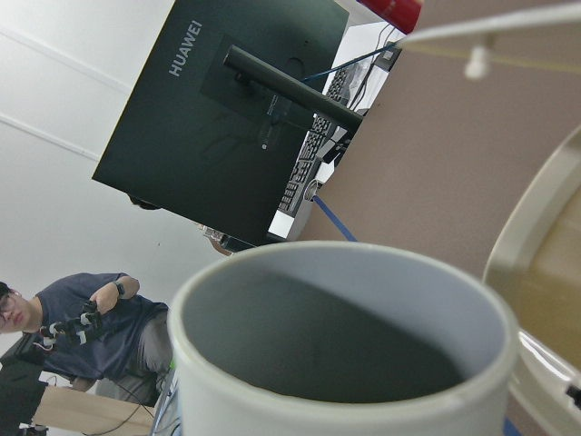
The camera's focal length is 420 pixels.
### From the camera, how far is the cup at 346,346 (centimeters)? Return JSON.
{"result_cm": 14.4}

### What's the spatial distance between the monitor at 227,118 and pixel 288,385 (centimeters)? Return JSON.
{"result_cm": 66.2}

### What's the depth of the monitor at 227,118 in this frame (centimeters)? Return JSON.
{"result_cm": 75.3}

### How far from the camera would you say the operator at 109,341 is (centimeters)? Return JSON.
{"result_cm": 181.4}

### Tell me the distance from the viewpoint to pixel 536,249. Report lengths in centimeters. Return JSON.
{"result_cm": 17.8}

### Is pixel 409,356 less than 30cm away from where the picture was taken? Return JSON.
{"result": true}

